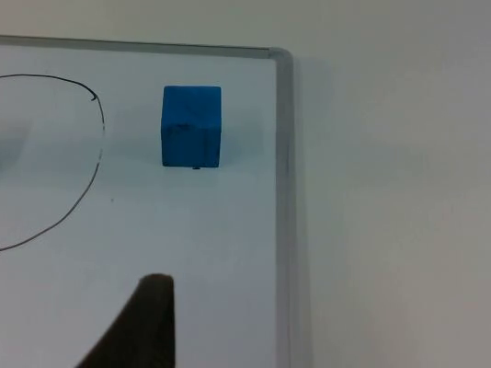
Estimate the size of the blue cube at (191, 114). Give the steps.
True span ≈ 7.0 cm
Opposite edges: (191, 86), (191, 167)
Span in pixels = 167 - 86 = 81 px
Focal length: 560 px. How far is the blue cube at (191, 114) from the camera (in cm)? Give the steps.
Depth = focal length * true span / span in pixels = 560 * 7.0 / 81 = 48.4 cm
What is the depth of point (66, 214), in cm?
45.3
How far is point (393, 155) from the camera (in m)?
0.494
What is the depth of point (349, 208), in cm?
45.7
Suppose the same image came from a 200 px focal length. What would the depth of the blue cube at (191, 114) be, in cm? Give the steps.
Depth = focal length * true span / span in pixels = 200 * 7.0 / 81 = 17.3 cm
